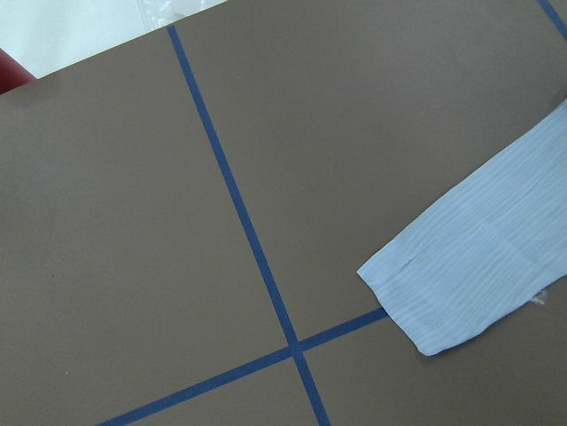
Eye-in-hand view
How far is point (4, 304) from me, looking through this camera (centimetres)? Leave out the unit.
43.1

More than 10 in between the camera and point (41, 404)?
Yes.

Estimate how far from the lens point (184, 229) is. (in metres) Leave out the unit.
0.433

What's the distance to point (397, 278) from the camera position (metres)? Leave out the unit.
0.397

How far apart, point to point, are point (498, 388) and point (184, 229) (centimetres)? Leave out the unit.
33.5

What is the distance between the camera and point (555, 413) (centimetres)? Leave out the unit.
36.1

